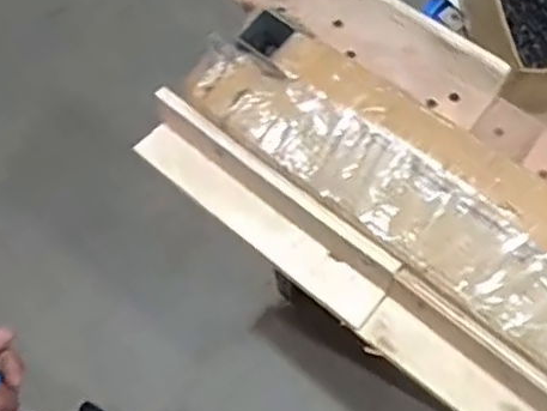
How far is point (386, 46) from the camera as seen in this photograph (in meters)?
0.616

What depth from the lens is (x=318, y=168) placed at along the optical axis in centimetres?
57.8

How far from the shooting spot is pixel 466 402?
0.574m

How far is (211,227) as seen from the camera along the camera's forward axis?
1.509 metres

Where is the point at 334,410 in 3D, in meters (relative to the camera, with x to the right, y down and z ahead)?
(0.115, 0.358, 1.336)

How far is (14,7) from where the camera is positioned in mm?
1735

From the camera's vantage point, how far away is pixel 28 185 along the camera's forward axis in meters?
1.596

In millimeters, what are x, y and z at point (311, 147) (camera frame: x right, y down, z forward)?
(33, -48, 581)

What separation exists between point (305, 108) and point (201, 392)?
2.969ft

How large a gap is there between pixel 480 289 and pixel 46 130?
1308 mm

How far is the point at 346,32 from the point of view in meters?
0.625

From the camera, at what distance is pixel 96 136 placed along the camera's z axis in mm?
1648

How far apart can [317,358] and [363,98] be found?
999 mm

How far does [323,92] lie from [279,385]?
0.883m

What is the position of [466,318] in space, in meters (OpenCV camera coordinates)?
(0.146, 0.082, 0.544)

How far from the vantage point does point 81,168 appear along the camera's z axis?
1.614 meters
